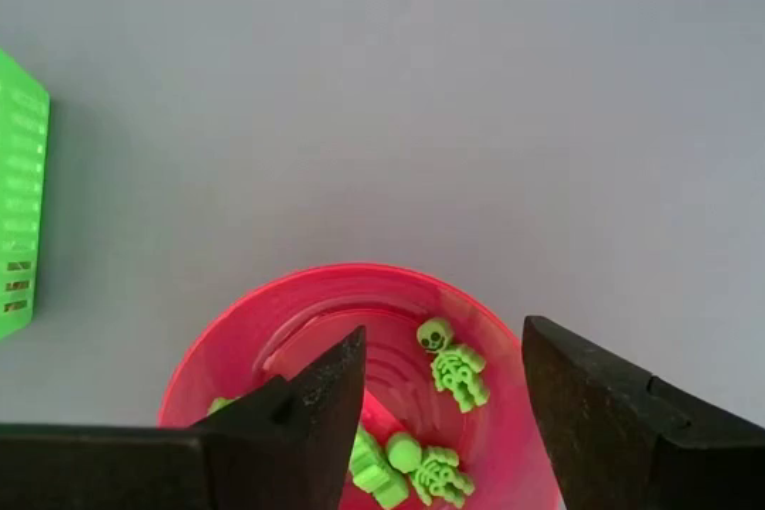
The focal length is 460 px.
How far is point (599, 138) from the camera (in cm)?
17.9
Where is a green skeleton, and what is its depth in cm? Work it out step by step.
Position in the image: (459, 366)
Edges: (418, 330), (487, 401)
Apparent size = sqrt((487 - 418)**2 + (401 - 330)**2) = 99 px
Real size ~ 3.4 cm
Distance from the camera = focal length * real size / apparent size = 460 * 3.4 / 99 = 15.8 cm
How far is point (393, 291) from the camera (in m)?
0.16
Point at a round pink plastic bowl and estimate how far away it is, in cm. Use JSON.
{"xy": [298, 313], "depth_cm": 16.6}
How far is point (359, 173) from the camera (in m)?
0.18
